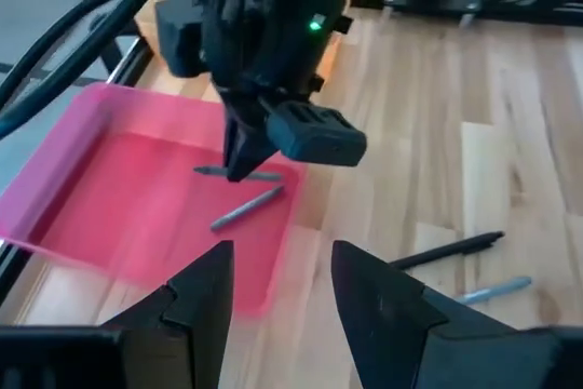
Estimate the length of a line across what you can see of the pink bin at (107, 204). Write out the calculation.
Physical size ≈ 26.3 cm
Edges: (35, 152), (287, 228)
Apparent size = √((287 - 35)² + (228 - 152)²) = 263 px
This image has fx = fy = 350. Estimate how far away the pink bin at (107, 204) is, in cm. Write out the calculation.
Distance = focal length · physical size / apparent size = 350 · 26.3 / 263 = 35.0 cm
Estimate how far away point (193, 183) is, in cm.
38.1
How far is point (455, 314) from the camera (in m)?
0.063
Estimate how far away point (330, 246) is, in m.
0.335
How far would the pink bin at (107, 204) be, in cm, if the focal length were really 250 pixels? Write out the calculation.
Distance = focal length · physical size / apparent size = 250 · 26.3 / 263 = 25.0 cm
